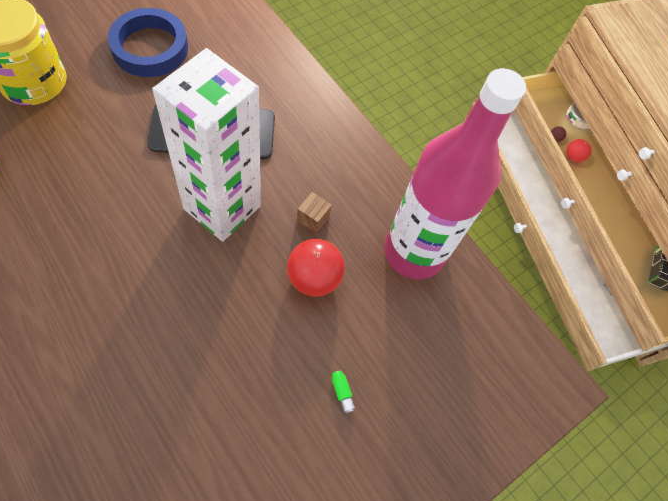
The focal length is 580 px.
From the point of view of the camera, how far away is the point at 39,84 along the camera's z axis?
27.97 inches

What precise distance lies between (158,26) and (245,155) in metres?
0.35

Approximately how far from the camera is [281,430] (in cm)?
60.8

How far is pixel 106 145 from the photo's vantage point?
0.73 m

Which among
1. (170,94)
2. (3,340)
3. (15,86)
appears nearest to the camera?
(170,94)

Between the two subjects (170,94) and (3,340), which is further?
(3,340)

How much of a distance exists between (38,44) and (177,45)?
17.5 centimetres

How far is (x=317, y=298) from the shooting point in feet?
2.21

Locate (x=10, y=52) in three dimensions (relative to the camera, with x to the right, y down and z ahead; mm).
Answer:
(-372, -227, 657)

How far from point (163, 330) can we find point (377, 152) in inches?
13.76

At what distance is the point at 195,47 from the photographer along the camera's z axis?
31.82 inches

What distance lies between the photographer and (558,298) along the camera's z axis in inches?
59.62

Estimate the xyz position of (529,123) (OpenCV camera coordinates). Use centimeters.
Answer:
(54.1, -35.2, 161.9)

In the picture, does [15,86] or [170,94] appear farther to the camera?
[15,86]

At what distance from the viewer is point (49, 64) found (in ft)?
2.31

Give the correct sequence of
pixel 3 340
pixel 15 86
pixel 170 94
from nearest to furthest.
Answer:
pixel 170 94 → pixel 3 340 → pixel 15 86

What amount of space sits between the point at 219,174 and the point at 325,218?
17.6 cm

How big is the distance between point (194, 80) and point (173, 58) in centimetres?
29.6

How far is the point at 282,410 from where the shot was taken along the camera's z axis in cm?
61.6

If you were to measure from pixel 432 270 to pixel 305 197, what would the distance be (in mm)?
180

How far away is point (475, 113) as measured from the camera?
0.47 metres

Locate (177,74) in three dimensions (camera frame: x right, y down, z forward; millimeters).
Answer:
(-138, -156, 510)
